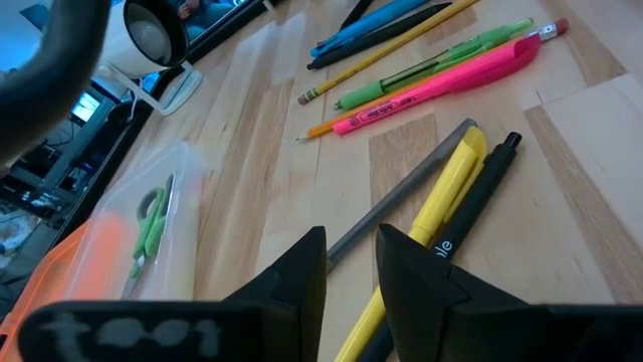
how far is the spot at (466, 55) from the spot at (31, 235) in real life
Use mm. Number only. 4363
how far is the spot at (320, 120) from the spot at (551, 75) in real life
Use mm. Number only. 162
how far is the spot at (76, 152) from the spot at (365, 200) in real life
Use mm. Number only. 3626
Need to know if the spot at (551, 75) is further from the camera than the spot at (320, 120). no
From where this photo was taken, how far away is the spot at (466, 55), in mm? Number only. 207
